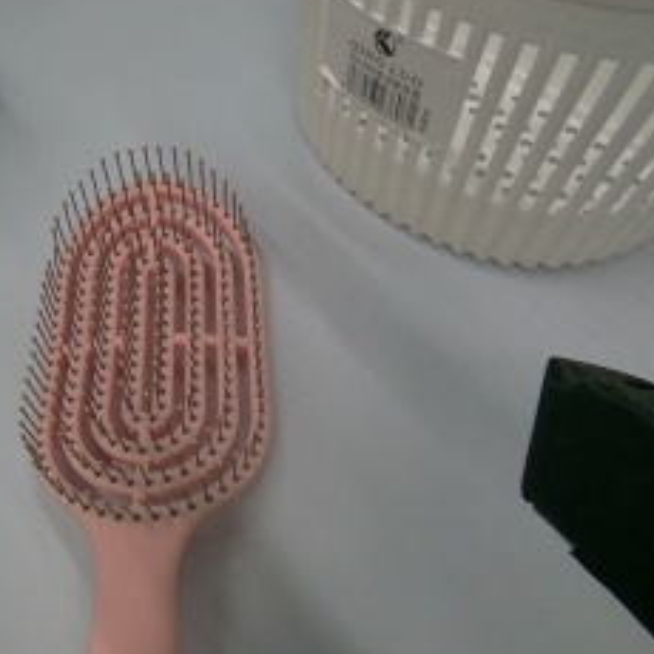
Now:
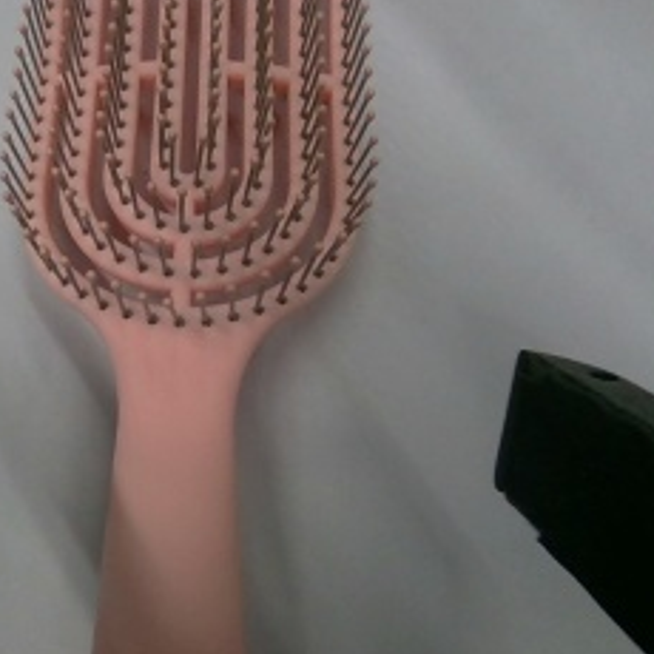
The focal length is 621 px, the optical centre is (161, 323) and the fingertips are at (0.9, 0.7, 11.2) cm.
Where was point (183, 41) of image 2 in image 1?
[143, 322]
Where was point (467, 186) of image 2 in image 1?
[351, 413]
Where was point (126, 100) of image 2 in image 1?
[106, 363]
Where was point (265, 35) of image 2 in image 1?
[199, 314]
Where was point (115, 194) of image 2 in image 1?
[97, 431]
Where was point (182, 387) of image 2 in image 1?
[138, 565]
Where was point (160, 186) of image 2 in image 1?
[127, 422]
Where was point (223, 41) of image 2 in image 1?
[170, 320]
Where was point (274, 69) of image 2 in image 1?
[206, 336]
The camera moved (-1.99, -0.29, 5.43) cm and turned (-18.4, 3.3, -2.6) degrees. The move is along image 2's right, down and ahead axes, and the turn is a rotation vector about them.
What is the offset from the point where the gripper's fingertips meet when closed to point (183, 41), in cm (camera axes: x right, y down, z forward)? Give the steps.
In image 1: (143, 322)
Lens distortion: small
Corrected for the turn = (143, 322) rotated by (18.4, -3.3, 2.6) degrees = (110, 113)
Shift in x = 110 - 183 = -73 px
Pixels from centre = 110 - 161 = -51 px
Depth = (focal length · move right - pixels from centre · move ahead) / shift = (621 · (-1.99) - (-51) · 5.43) / (-73) = (-1235.79 - (-276.93)) / (-73) = -958.86 / (-73) = 13.1 cm
Right of the camera = (x - centre x) · depth / focal length = (183 - 161) · 13.1 / 621 = 0.5 cm
Down from the camera = (y - centre y) · depth / focal length = (41 - 323) · 13.1 / 621 = -5.9 cm
From the fingertips = (right, down, depth) - fingertips = (0.5, -5.9, 13.1) - (0.9, 0.7, 11.2) = (-0.4, -6.6, 1.9) cm
Would closing now pinch that exact spot? no
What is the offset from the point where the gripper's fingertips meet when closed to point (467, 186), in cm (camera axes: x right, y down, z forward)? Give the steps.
In image 1: (351, 413)
Lens distortion: small
Corrected for the turn = (351, 413) rotated by (18.4, -3.3, 2.6) degrees = (313, 220)
Shift in x = 313 - 467 = -154 px
Pixels from centre = 313 - 161 = 152 px
Depth = (focal length · move right - pixels from centre · move ahead) / shift = (621 · (-1.99) - 152 · 5.43) / (-154) = (-1235.79 - 825.36) / (-154) = -2061.15 / (-154) = 13.4 cm
Right of the camera = (x - centre x) · depth / focal length = (467 - 161) · 13.4 / 621 = 6.6 cm
Down from the camera = (y - centre y) · depth / focal length = (186 - 323) · 13.4 / 621 = -3.0 cm
From the fingertips = (right, down, depth) - fingertips = (6.6, -3.0, 13.4) - (0.9, 0.7, 11.2) = (5.7, -3.7, 2.2) cm
Would closing now pinch that exact spot? no
